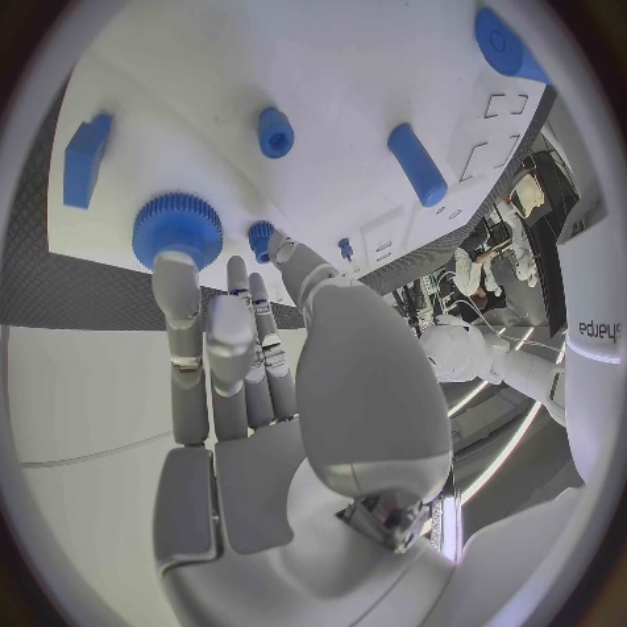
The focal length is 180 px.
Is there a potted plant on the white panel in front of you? No, there is no potted plant on the panel.
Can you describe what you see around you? A pale grey robotic hand reaches toward a white panel that holds several blue parts of different shapes. Off to the right is a busy room with people in light clothing, another white robotic arm and glowing strips of light. The view is rounded and distorted, with dark corners.
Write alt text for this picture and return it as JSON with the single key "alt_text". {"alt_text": "Fisheye view of a grey robotic hand reaching toward blue parts on a white panel, with people in the background."}
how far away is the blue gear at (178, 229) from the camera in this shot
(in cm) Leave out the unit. 8.3
